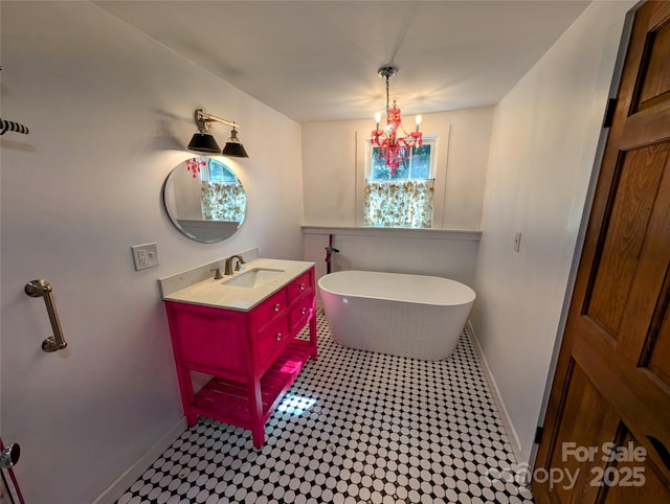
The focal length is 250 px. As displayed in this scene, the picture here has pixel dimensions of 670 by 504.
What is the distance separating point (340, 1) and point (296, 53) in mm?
460

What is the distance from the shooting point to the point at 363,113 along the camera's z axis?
2494mm

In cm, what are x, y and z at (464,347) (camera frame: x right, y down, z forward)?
(125, 93, 246)

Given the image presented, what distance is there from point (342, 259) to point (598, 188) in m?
2.40

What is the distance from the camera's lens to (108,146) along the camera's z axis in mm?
1128

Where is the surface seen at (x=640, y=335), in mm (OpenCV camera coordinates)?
(873, 238, 725)

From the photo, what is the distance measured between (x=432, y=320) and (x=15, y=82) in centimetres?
255

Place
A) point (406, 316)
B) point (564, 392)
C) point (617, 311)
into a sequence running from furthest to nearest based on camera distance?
point (406, 316) > point (564, 392) > point (617, 311)

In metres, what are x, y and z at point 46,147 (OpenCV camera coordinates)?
(-1.07, -0.39, 0.94)

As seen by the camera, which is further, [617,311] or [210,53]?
[210,53]

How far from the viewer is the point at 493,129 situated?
2.40m

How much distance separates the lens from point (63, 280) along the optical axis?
3.33 feet

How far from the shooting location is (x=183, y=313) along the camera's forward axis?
4.75 ft

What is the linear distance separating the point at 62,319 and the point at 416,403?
2.03m

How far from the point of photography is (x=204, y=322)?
1417 millimetres

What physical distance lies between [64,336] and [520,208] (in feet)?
8.02

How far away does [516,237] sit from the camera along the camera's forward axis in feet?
5.42

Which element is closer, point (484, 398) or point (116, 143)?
point (116, 143)

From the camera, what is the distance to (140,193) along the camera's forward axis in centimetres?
128

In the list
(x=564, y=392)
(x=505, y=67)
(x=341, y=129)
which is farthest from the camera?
(x=341, y=129)

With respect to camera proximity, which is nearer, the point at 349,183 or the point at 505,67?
the point at 505,67

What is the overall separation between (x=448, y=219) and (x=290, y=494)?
2610 mm

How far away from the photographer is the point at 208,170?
5.55 feet
